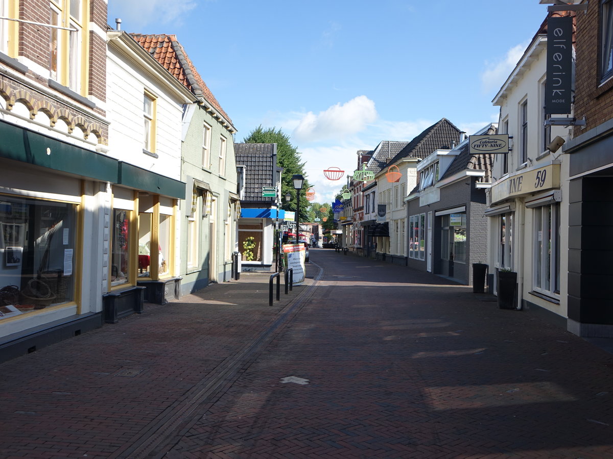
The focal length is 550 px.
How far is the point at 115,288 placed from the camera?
1162 cm

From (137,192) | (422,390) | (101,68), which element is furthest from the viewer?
(137,192)

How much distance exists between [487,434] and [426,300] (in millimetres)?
11273

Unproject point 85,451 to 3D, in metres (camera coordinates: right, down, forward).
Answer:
(-1.81, 1.81, 4.54)

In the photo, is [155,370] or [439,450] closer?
[439,450]

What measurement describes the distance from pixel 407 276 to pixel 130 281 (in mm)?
16376

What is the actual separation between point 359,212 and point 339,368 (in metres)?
53.8

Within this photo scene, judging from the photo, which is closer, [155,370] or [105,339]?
[155,370]

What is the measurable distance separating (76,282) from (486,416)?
23.9 feet

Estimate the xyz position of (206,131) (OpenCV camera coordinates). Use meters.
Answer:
(-3.48, -3.40, 19.20)

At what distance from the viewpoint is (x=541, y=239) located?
13070 mm

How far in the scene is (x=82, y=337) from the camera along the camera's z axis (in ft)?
30.7

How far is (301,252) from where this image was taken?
2045cm

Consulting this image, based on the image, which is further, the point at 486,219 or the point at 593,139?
the point at 486,219

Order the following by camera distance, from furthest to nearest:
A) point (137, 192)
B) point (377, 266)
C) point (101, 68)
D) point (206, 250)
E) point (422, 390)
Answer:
point (377, 266)
point (206, 250)
point (137, 192)
point (101, 68)
point (422, 390)

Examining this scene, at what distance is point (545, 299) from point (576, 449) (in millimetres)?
8112

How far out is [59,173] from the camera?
8867 mm

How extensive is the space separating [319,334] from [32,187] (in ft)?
18.0

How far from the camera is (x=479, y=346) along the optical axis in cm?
923

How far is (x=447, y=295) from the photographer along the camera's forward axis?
17719 millimetres

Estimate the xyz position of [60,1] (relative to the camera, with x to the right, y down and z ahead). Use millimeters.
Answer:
(-4027, -3727, 9062)

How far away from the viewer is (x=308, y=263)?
39344 millimetres

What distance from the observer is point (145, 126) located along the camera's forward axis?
44.5ft
